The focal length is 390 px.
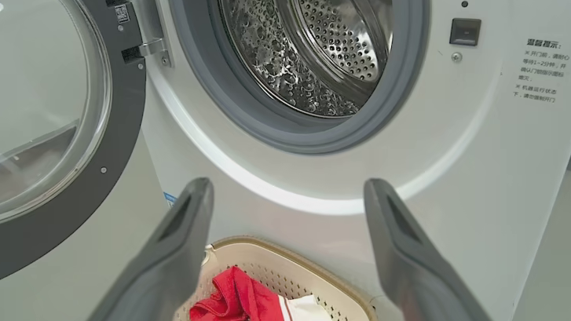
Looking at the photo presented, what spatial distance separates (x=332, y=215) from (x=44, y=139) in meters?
0.36

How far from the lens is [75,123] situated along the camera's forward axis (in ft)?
1.58

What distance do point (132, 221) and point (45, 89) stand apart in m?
0.51

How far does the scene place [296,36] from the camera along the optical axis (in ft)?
1.55

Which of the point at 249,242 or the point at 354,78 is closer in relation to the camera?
the point at 354,78

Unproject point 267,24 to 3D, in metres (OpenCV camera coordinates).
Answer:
(-0.023, -0.167, 0.485)

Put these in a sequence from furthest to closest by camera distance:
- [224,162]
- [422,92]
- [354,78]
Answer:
[224,162] > [354,78] > [422,92]

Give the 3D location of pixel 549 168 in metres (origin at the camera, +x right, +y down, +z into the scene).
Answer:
(0.218, 0.007, 0.322)

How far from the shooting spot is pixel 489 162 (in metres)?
0.35

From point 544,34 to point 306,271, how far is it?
0.39 meters

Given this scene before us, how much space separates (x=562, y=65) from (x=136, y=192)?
93.5 centimetres

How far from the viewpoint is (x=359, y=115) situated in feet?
1.38

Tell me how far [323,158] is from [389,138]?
0.09m

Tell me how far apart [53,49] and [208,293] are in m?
0.39

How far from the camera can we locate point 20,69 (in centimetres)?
43.3

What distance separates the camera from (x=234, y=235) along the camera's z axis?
0.59 meters

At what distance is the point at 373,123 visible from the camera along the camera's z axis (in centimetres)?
41.3

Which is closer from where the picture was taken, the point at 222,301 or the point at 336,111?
the point at 336,111

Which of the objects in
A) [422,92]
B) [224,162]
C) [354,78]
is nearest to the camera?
[422,92]

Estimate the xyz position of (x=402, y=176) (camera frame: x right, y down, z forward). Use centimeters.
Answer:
(12.6, 1.8, 42.1)

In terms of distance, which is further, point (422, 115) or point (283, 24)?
point (283, 24)

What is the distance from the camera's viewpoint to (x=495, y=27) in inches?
12.31

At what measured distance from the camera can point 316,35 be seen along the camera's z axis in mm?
468
